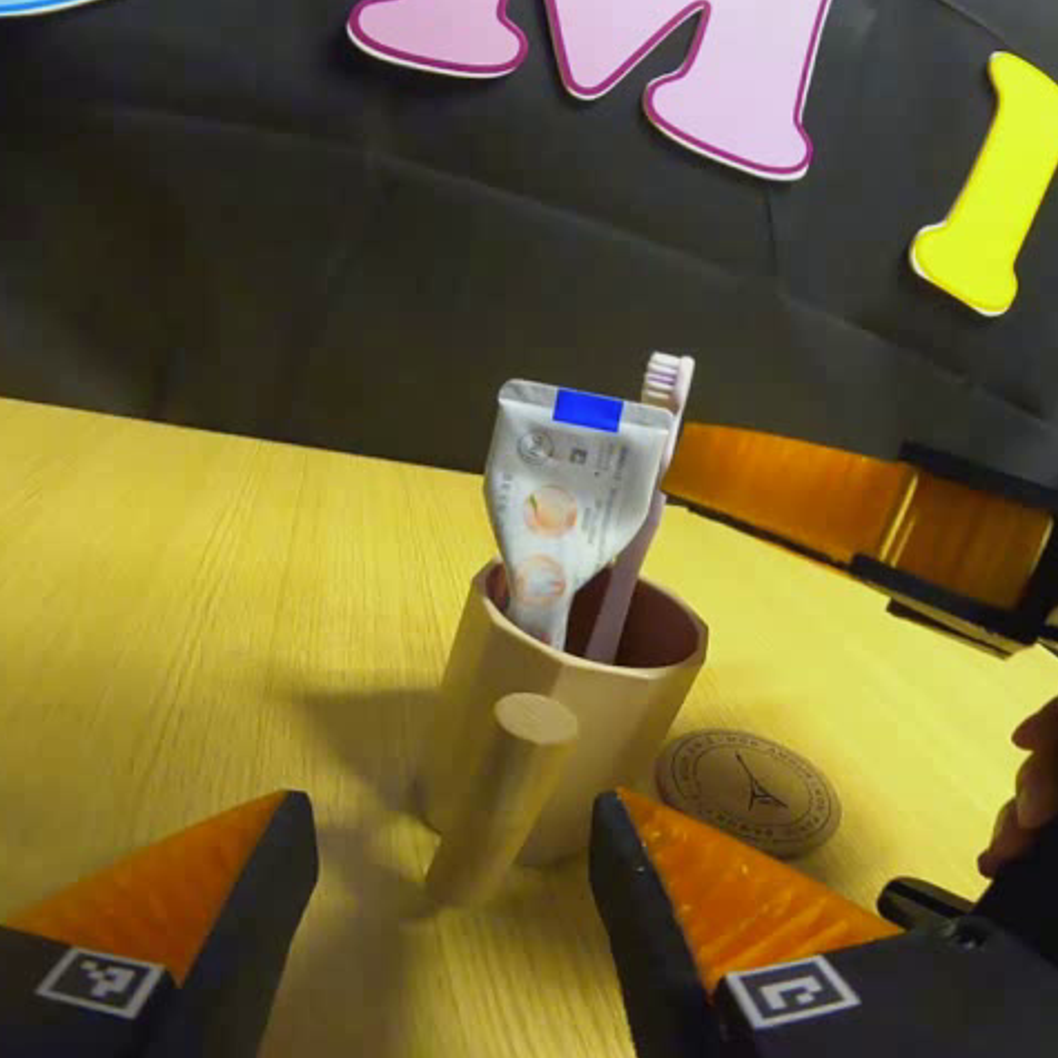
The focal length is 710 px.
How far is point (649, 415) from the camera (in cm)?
18.2
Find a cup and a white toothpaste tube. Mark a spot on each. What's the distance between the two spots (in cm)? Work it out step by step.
Cup: at (622, 698), depth ~ 17.1 cm
White toothpaste tube: at (573, 442), depth ~ 18.5 cm
Gap in the image plane ~ 7.5 cm
Depth gap = 18.5 - 17.1 = 1.4 cm
Total distance = sqrt(gap in the image plane**2 + depth gap**2) = sqrt(7.5**2 + 1.4**2) = 7.6 cm
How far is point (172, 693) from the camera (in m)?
0.253
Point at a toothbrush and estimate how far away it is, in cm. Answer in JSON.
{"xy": [673, 368], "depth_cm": 19.5}
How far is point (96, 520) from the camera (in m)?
0.365
